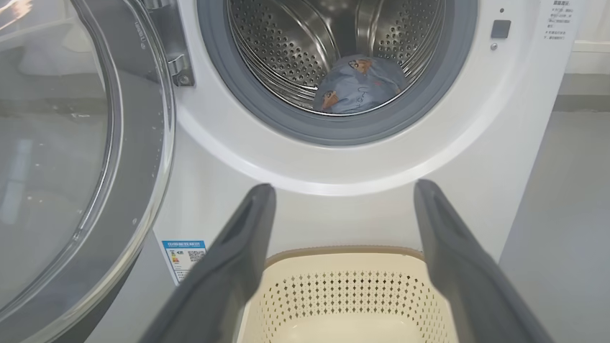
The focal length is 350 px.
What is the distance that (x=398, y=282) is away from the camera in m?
0.552

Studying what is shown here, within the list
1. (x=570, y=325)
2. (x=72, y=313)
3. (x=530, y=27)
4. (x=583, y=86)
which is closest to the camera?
(x=72, y=313)

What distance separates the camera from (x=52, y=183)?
288 millimetres

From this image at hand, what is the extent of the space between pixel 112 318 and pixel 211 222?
247 millimetres

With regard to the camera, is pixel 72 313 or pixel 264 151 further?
pixel 264 151

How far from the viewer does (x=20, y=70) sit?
0.243 metres

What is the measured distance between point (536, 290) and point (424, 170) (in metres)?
0.337

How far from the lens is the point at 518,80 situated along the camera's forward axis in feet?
1.312

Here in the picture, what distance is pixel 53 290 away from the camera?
292mm

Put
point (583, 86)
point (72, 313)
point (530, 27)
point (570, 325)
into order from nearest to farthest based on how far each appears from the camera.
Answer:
1. point (72, 313)
2. point (530, 27)
3. point (570, 325)
4. point (583, 86)

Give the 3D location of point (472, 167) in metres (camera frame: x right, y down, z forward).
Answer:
(0.240, -0.004, 0.478)

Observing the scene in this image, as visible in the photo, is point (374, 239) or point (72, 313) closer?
point (72, 313)

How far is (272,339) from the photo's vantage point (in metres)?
0.555

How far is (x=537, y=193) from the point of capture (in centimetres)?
80.8

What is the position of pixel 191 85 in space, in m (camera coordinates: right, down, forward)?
(-0.136, -0.105, 0.439)

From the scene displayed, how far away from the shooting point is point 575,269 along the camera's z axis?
2.038 ft

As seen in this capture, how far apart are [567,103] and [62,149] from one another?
1431 millimetres

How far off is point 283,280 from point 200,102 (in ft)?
0.932

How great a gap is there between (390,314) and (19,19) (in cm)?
57.7

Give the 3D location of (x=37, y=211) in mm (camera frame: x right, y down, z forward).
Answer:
(-192, 28, 281)

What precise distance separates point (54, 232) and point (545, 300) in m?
0.691

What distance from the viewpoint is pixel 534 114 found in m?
0.425

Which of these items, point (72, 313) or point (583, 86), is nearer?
point (72, 313)
